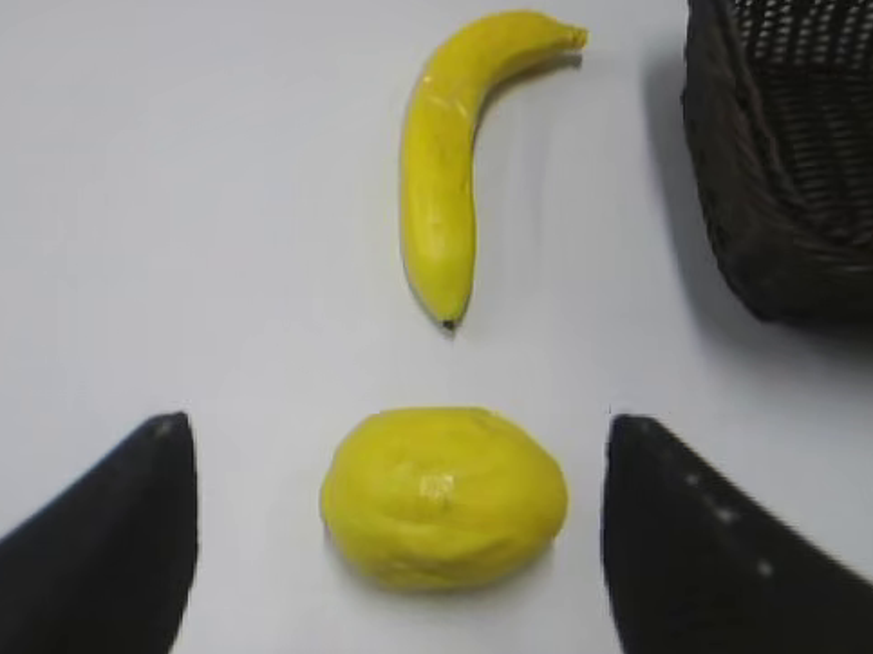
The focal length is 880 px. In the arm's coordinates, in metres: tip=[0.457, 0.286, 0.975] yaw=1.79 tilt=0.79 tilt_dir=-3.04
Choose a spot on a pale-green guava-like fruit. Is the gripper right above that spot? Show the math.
Pale-green guava-like fruit: pixel (445, 497)
Spot straight below the gripper: (316, 588)
Error right in the picture ≈ 0.036 m
Error up in the picture ≈ 0.024 m
Picture right, in the arm's axes = (cos(yaw), sin(yaw)) = (cos(1.79), sin(1.79)) = (-0.217, 0.976)
Picture up, in the arm's axes = (-sin(yaw), cos(yaw)) = (-0.976, -0.217)
Move = error right × picture right + error up × picture up = 0.036 × (-0.217, 0.976) + 0.024 × (-0.976, -0.217) = (-0.031, 0.030) m
Goal = tip + move = (0.457, 0.286) + (-0.031, 0.030) = (0.426, 0.316) m
Length of the move = √((-0.031)² + 0.030²) = 0.043 m
Lined up (within 0.02 m)? 0.043 ≥ 0.02, so no
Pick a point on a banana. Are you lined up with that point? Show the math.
Banana: pixel (449, 161)
Spot straight below the gripper: (316, 588)
Error right in the picture ≈ 0.050 m
Error up in the picture ≈ 0.172 m
Picture right, in the arm's axes = (cos(yaw), sin(yaw)) = (cos(1.79), sin(1.79)) = (-0.217, 0.976)
Picture up, in the arm's axes = (-sin(yaw), cos(yaw)) = (-0.976, -0.217)
Move = error right × picture right + error up × picture up = 0.050 × (-0.217, 0.976) + 0.172 × (-0.976, -0.217) = (-0.179, 0.011) m
Goal = tip + move = (0.457, 0.286) + (-0.179, 0.011) = (0.278, 0.297) m
Length of the move = √((-0.179)² + 0.011²) = 0.179 m
Lined up (within 0.02 m)? 0.179 ≥ 0.02, so no
